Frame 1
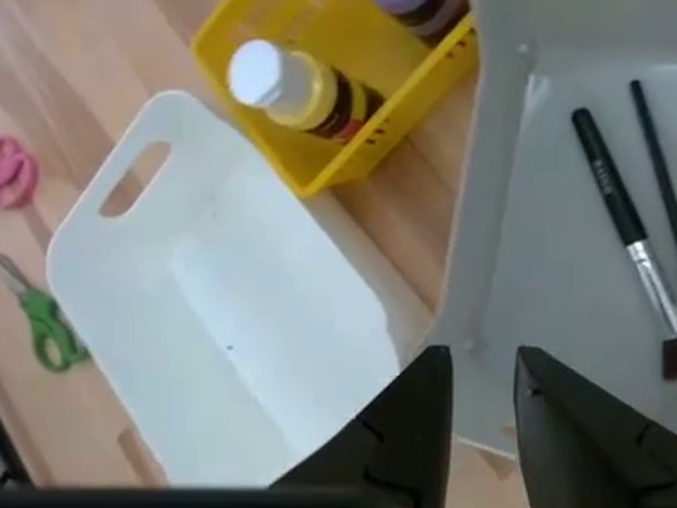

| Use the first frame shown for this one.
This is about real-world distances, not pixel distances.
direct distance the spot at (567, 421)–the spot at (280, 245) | 11.9 in |
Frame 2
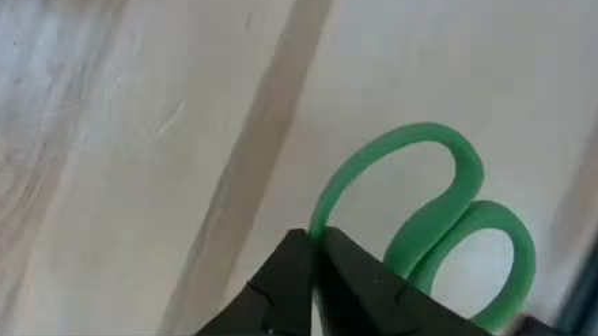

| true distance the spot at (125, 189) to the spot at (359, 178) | 2.9 in |
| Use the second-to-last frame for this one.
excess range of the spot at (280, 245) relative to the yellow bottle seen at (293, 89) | 4.4 in |
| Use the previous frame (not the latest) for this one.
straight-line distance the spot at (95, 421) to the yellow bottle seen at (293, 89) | 12.4 in |
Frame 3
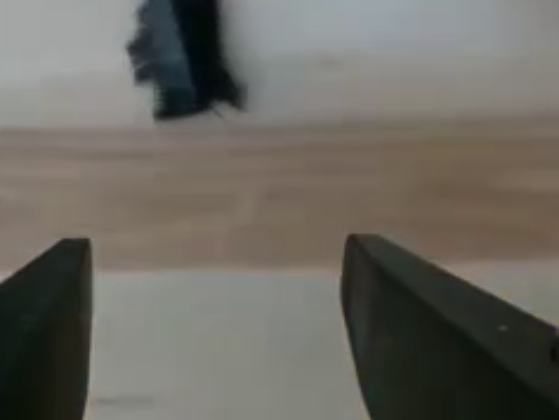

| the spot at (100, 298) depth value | 6.7 in |
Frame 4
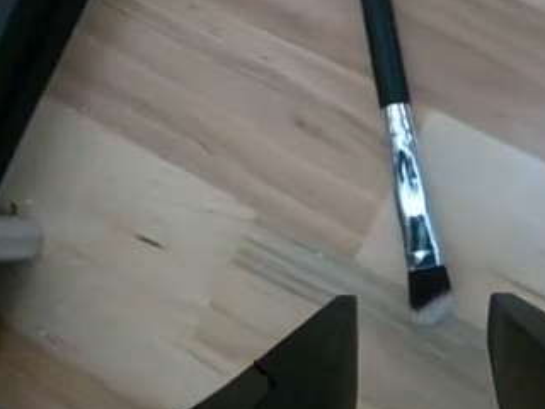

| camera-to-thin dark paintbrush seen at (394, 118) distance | 5.4 in |
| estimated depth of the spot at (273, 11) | 6.1 in |
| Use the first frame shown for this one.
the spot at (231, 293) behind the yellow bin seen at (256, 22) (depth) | 2.0 in |
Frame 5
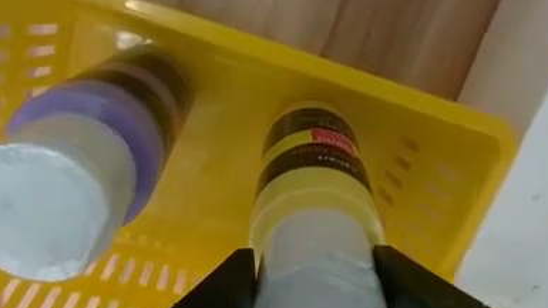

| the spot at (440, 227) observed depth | 5.5 in |
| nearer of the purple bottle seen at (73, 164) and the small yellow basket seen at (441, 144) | The purple bottle |
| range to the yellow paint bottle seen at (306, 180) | 4.3 in |
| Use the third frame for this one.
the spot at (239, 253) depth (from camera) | 6.5 in |
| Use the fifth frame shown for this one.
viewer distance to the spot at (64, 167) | 3.0 in |
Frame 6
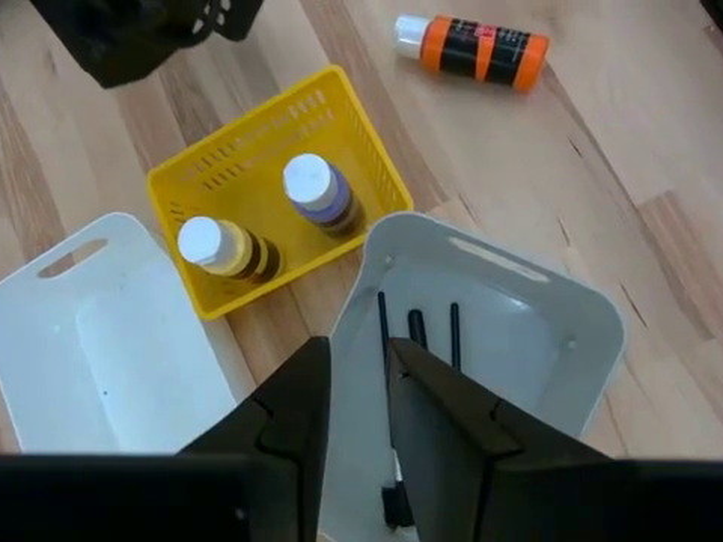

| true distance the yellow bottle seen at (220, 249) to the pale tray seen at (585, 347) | 8.4 in |
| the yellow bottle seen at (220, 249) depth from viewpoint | 10.5 in |
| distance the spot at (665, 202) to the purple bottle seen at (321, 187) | 8.9 in |
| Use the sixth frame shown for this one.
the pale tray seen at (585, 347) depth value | 11.4 in |
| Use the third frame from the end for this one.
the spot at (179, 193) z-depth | 6.3 in |
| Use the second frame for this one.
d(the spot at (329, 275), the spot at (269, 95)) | 2.7 in |
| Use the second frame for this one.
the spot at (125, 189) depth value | 5.1 in |
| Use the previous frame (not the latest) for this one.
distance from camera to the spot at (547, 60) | 6.7 in |
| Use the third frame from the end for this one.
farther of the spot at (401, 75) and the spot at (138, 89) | The spot at (138, 89) |
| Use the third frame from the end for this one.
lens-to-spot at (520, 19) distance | 5.1 in |
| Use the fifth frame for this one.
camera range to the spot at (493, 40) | 6.6 in |
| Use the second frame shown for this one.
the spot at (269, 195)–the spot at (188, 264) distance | 1.3 in |
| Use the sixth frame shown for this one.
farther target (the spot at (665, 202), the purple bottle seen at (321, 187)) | The spot at (665, 202) |
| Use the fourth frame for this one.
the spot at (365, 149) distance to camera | 5.6 in |
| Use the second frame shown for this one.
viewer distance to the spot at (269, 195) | 5.5 in |
